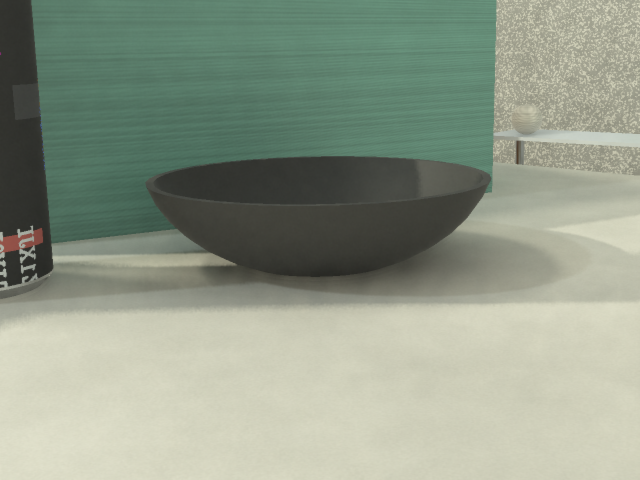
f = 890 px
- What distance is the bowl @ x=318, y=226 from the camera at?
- The bowl @ x=318, y=226 sits 28.8 cm from the camera.
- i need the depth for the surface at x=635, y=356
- The surface at x=635, y=356 is at a depth of 23.7 cm.
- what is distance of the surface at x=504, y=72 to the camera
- The photo places the surface at x=504, y=72 at a depth of 292.0 cm.
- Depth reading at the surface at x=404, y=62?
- The depth of the surface at x=404, y=62 is 46.4 cm.
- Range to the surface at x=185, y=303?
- The distance between the camera and the surface at x=185, y=303 comes out to 29.5 cm.
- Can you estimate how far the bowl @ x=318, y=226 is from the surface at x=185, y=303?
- Measured point to point, the surface at x=185, y=303 and the bowl @ x=318, y=226 are 5.2 cm apart.
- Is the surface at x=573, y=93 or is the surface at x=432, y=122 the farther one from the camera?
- Ranking the surface at x=573, y=93 and the surface at x=432, y=122 by depth, the farther comes out as the surface at x=573, y=93.
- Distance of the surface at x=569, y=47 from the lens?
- From the lens, the surface at x=569, y=47 is about 276.4 cm away.
